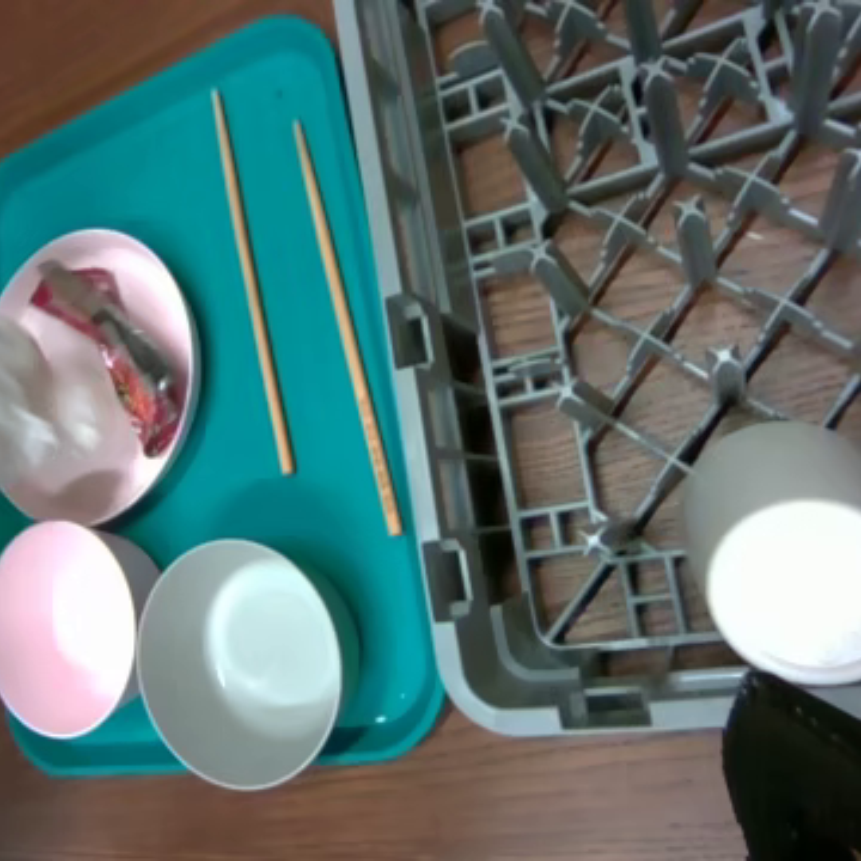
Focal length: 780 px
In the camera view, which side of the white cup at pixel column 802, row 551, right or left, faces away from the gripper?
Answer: right
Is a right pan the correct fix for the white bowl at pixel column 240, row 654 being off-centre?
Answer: no
